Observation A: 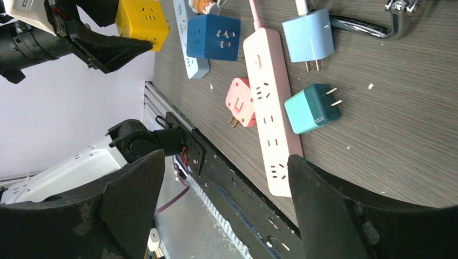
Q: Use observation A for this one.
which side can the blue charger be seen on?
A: Right
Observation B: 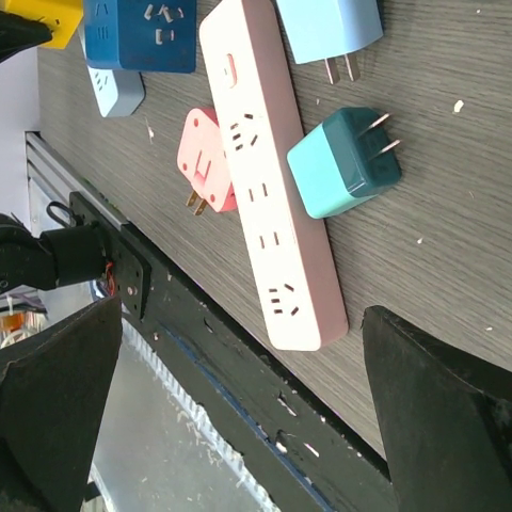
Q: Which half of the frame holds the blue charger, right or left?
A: Left
